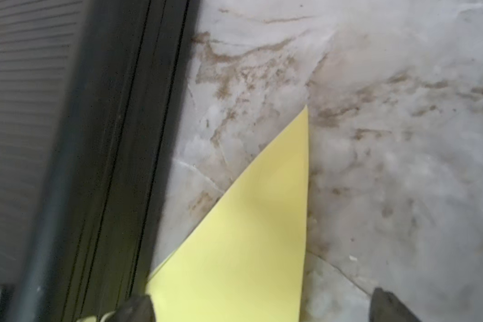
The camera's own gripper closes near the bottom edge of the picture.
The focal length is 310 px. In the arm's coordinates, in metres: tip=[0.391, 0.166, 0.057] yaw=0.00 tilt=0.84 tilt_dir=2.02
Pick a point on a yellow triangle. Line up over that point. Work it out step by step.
Yellow triangle: pixel (225, 290)
Going straight down, the gripper lands at: (308, 286)
Error right in the picture ≈ -0.041 m
Error up in the picture ≈ -0.005 m
Picture right, in the arm's axes = (cos(yaw), sin(yaw)) = (cos(0.00), sin(0.00)) = (1.000, 0.000)
Picture up, in the arm's axes = (-sin(yaw), cos(yaw)) = (0.000, 1.000)
Move = error right × picture right + error up × picture up = -0.041 × (1.000, 0.000) + (-0.005) × (0.000, 1.000) = (-0.041, -0.005) m
Goal = tip + move = (0.391, 0.166) + (-0.041, -0.005) = (0.350, 0.161) m
Length of the move = √((-0.041)² + (-0.005)²) = 0.041 m
Lined up already (within 0.02 m)? 0.041 ≥ 0.02, so no
